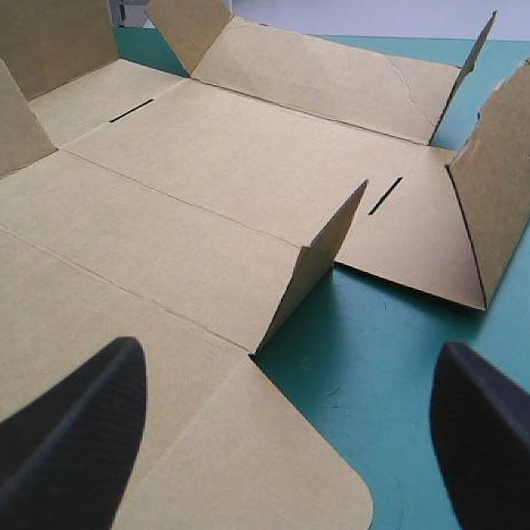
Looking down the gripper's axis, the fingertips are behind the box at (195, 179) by 0.341 m.
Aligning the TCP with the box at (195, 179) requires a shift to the left.
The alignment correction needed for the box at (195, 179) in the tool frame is 0.074 m to the left and 0.049 m down.
